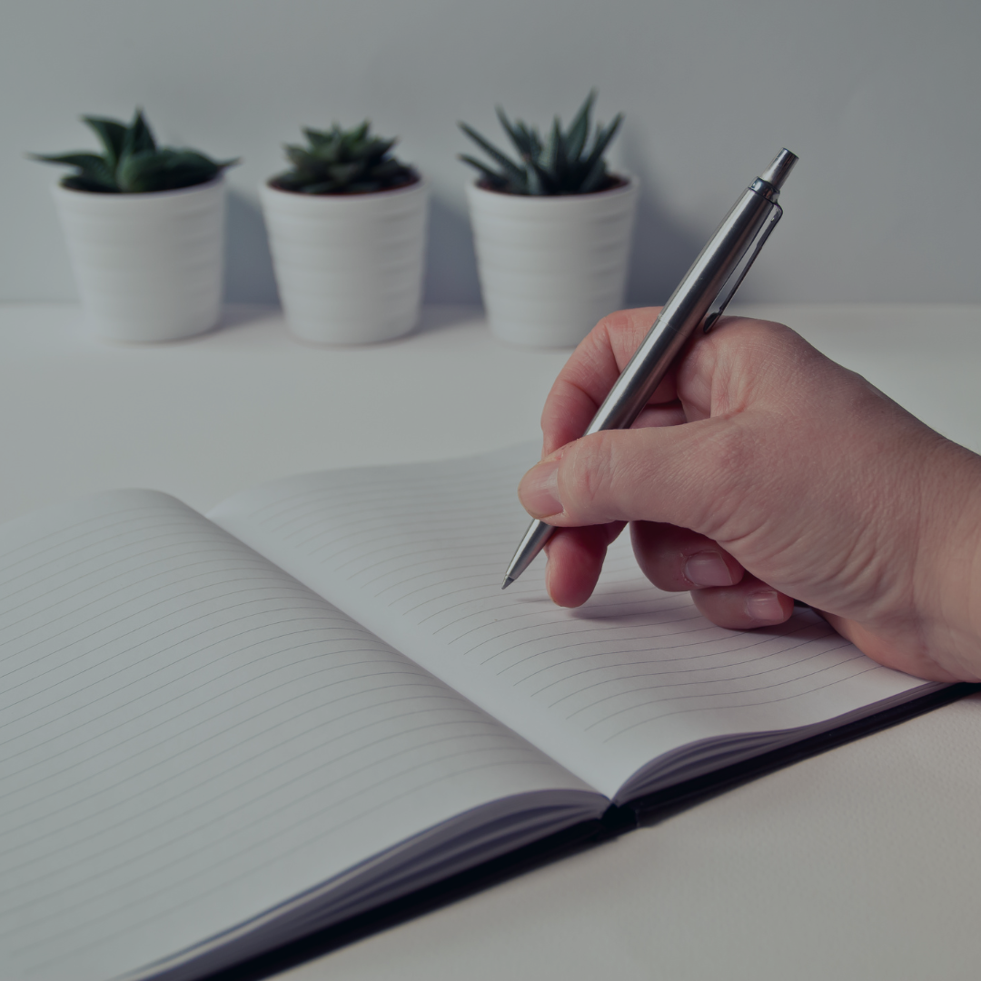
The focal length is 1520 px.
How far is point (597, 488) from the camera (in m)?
0.37
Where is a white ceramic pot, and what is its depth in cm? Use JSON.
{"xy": [551, 260], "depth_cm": 61.4}
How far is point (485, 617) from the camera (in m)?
0.38
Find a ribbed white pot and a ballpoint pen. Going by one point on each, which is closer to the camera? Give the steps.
Ribbed white pot: at (146, 259), depth ≈ 62.2 cm
Ballpoint pen: at (681, 320), depth ≈ 38.7 cm
Comparison: 38.7 < 62.2
Answer: ballpoint pen
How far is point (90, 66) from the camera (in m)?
0.67
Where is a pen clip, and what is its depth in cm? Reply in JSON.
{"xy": [746, 266], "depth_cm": 39.3}
